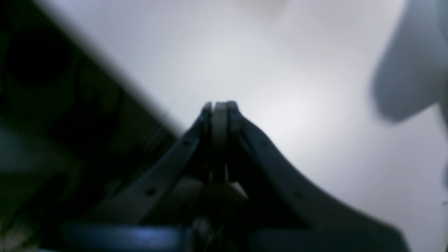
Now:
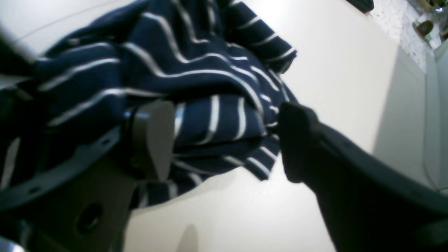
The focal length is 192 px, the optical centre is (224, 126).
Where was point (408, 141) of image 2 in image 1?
out of view
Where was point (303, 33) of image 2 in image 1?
out of view
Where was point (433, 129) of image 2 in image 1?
out of view
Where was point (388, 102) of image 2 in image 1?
out of view
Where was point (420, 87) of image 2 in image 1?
out of view
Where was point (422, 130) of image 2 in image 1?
out of view
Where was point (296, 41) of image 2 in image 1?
out of view
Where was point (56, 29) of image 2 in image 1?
out of view
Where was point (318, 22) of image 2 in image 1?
out of view
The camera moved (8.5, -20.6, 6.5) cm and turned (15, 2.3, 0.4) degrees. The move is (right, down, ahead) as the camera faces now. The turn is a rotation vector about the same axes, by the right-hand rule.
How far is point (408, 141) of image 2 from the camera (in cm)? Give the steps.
In image 1: out of view, so can't triangulate
Depth by eye ≈ 35.9 cm
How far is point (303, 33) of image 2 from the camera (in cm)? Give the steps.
In image 1: out of view, so can't triangulate
Depth by eye ≈ 36.2 cm
